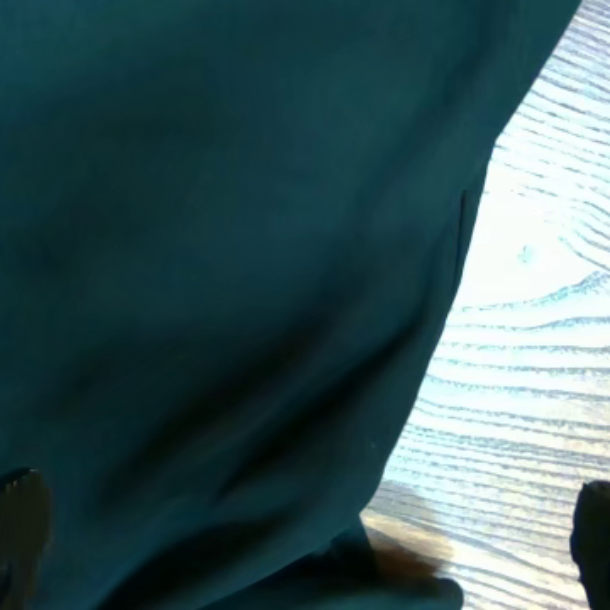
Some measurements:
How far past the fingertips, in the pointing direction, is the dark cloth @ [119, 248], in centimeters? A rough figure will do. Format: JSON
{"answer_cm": 11}
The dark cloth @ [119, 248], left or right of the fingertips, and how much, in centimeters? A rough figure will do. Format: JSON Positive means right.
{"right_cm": -7}
